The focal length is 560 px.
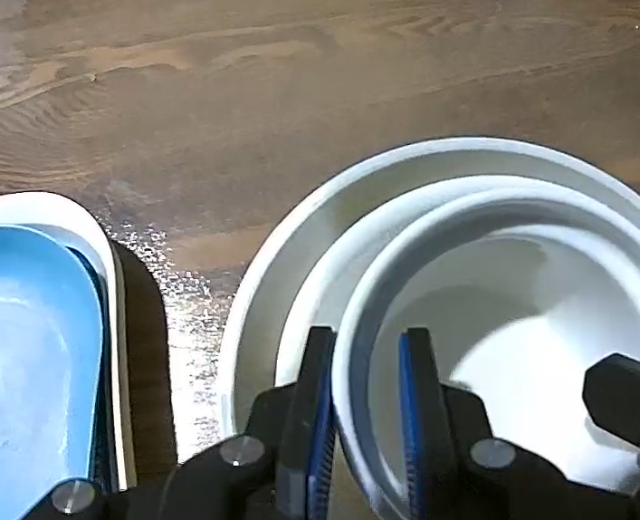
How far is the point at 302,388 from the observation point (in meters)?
0.098

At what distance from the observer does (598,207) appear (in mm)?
113

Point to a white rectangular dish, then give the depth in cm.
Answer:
(89, 220), 18.0 cm

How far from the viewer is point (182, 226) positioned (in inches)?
8.29

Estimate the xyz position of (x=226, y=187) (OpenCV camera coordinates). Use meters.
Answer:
(-0.037, -0.028, 0.217)

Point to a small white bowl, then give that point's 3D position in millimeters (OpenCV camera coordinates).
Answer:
(515, 365), at (51, 29, 139)

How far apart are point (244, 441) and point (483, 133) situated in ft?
0.597

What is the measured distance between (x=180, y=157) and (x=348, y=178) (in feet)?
0.335

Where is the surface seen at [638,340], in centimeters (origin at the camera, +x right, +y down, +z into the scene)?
(7.6, 2.1, 11.7)

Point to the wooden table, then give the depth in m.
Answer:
(287, 21), 0.255 m

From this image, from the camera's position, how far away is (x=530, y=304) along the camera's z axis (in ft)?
0.436

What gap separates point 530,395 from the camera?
0.136 metres

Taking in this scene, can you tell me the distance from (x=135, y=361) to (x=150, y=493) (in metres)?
0.117

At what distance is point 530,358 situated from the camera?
0.453 feet

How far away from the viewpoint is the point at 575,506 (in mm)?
65

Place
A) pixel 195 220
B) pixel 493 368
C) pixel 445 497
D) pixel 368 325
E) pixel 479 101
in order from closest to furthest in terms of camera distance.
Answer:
pixel 445 497 < pixel 368 325 < pixel 493 368 < pixel 195 220 < pixel 479 101

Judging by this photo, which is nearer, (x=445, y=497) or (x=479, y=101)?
(x=445, y=497)

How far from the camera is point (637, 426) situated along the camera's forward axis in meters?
0.101

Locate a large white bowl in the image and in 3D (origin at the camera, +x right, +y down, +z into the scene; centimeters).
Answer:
(469, 156), at (4.2, -2.9, 15.2)

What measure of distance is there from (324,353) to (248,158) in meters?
0.133

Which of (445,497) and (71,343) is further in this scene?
(71,343)
